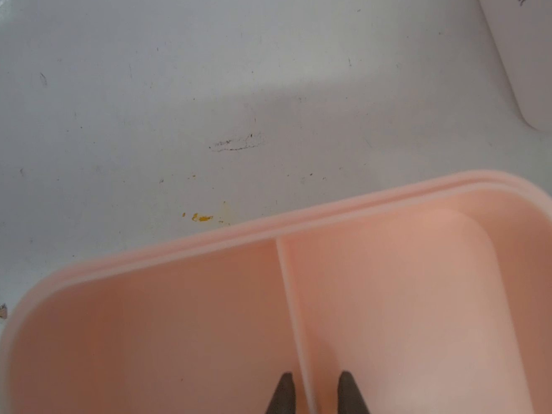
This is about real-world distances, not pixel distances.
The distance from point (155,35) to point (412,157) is 21.7 centimeters.
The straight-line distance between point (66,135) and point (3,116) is 5.3 centimeters.
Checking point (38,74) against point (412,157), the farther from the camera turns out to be point (38,74).
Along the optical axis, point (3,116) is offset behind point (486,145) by 3.9 centimeters.
